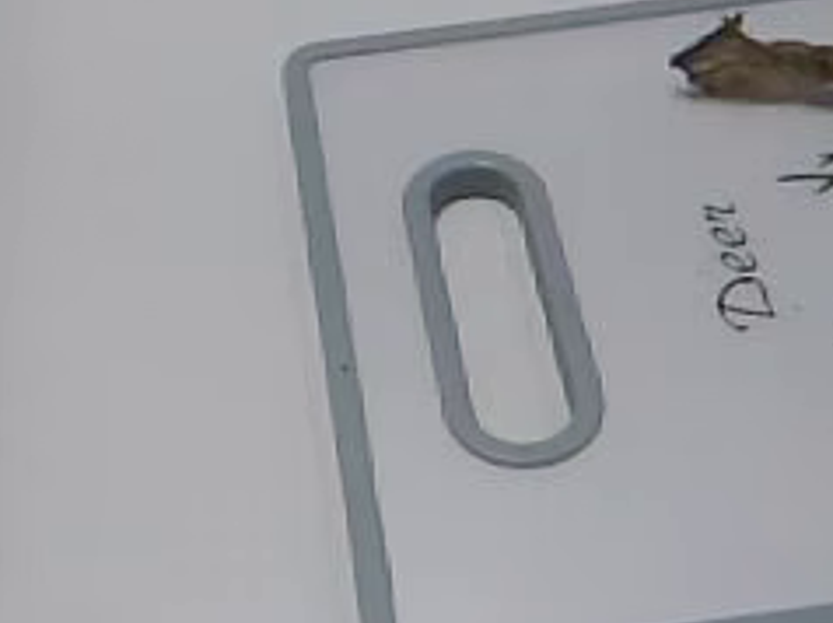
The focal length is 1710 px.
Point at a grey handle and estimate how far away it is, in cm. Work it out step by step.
Pixel: (474, 173)
Endpoints: (423, 326), (570, 293)
Size in the image = √((570 - 423)² + (326 - 293)²) = 151 px
Actual size ≈ 4.0 cm
Depth = focal length · actual size / size in the image = 1710 · 4.0 / 151 = 45.3 cm
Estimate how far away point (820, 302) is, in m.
0.444
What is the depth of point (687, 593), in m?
0.390
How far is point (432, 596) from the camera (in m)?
0.393
